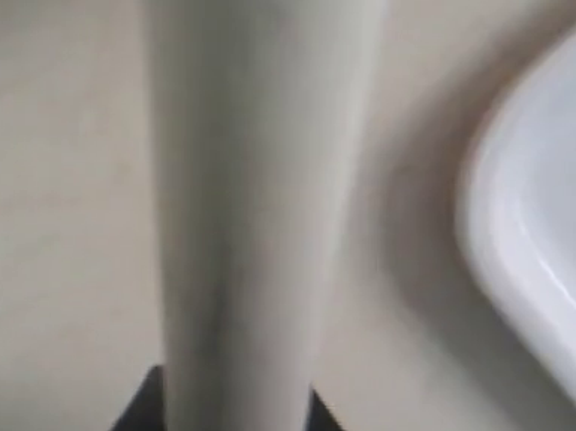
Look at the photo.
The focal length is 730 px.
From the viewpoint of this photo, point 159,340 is 0.15 m away.
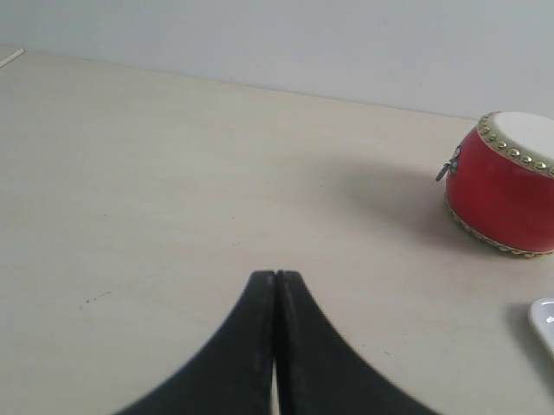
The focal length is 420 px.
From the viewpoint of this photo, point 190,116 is 0.57 m away.
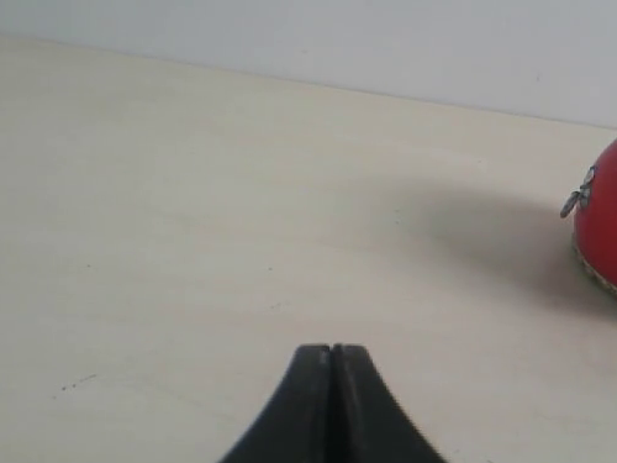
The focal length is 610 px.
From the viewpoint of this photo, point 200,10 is 0.64 m away.
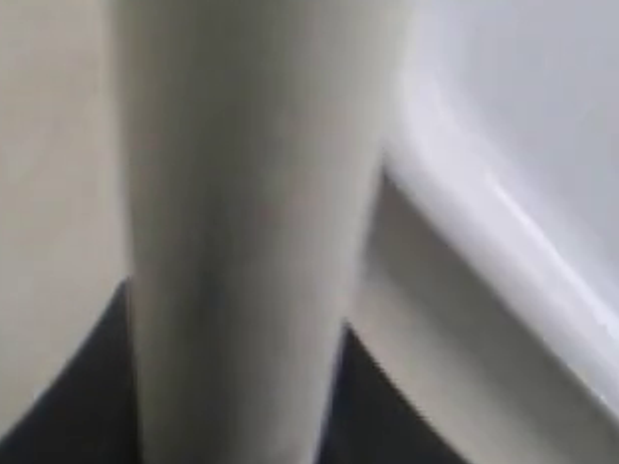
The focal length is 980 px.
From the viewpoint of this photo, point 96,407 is 0.09 m away.
